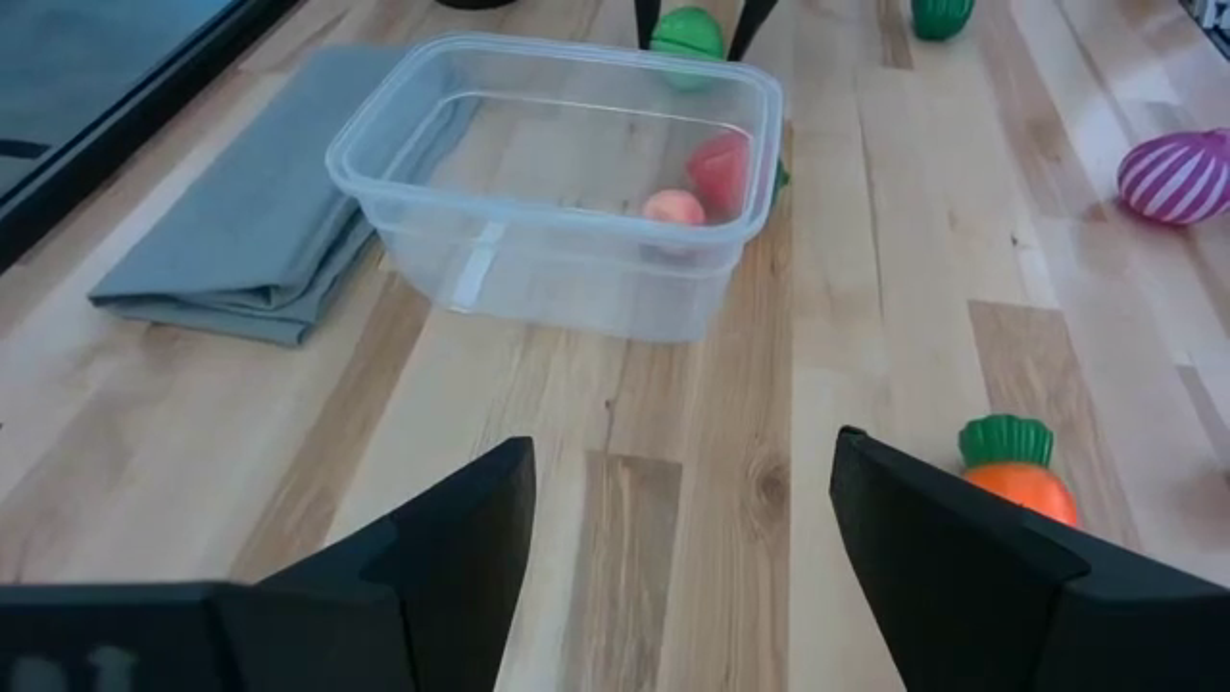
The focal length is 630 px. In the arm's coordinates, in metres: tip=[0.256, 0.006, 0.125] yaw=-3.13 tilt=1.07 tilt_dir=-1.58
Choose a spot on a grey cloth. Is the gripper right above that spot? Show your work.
Grey cloth: at (241, 260)
Where the gripper would land: (638, 670)
Error right in the picture ≈ -0.188 m
Error up in the picture ≈ 0.171 m
Picture right, in the arm's axes = (cos(yaw), sin(yaw)) = (cos(-3.13), sin(-3.13)) = (-1.000, -0.012)
Picture up, in the arm's axes = (-sin(yaw), cos(yaw)) = (0.012, -1.000)
Move = error right · picture right + error up · picture up = -0.188 · (-1.000, -0.012) + 0.171 · (0.012, -1.000) = (0.190, -0.169) m
Goal = tip + move = (0.256, 0.006) + (0.190, -0.169) = (0.446, -0.163) m
Distance to move = √(0.190² + (-0.169)²) = 0.254 m
Lined up (within 0.02 m)? 0.254 ≥ 0.02, so no
